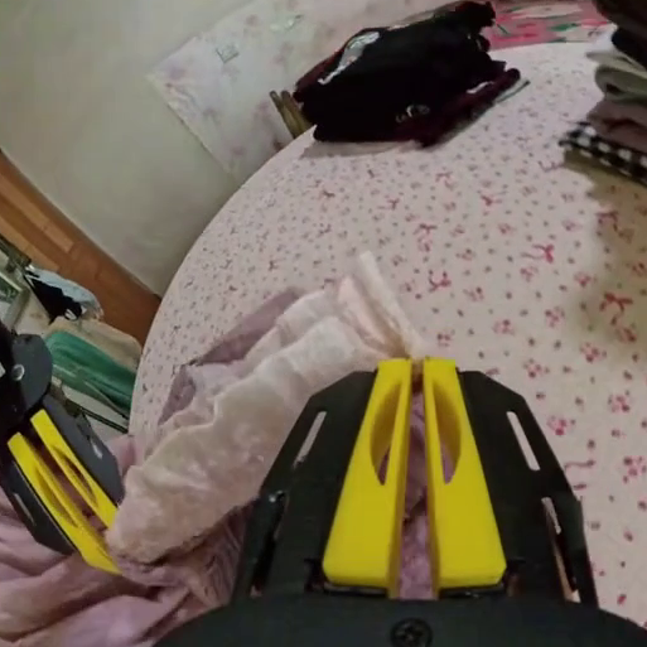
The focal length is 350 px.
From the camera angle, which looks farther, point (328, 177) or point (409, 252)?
point (328, 177)

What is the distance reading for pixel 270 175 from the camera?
3.021ft

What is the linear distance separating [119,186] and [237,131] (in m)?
0.79

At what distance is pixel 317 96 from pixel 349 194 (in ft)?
0.99

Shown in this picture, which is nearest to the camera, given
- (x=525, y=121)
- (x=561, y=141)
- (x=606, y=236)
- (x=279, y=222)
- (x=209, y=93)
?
(x=606, y=236)

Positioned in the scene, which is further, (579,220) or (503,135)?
(503,135)

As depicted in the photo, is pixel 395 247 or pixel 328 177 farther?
pixel 328 177

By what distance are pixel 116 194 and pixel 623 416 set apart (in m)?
2.51

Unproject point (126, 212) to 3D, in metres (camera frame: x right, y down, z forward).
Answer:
(-1.262, -0.706, 2.073)

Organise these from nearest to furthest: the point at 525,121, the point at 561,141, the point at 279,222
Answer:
the point at 561,141 → the point at 525,121 → the point at 279,222

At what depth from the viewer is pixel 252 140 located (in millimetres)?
2138

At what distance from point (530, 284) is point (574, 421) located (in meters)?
0.15

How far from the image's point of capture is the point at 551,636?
3.1 centimetres

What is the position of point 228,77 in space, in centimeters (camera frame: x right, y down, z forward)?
(-62.4, -144.2, 184.3)

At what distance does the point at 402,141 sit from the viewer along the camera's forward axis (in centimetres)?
65.1

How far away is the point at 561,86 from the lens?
0.53m

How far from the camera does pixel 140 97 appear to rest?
1.72 metres

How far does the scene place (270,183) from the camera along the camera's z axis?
88.2 cm

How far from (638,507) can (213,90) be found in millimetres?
2445

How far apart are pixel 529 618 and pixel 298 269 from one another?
21.54 inches

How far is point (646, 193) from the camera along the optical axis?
0.965 feet

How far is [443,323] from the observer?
35.1 centimetres

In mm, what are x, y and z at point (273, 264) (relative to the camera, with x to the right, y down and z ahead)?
(-89, -102, 617)
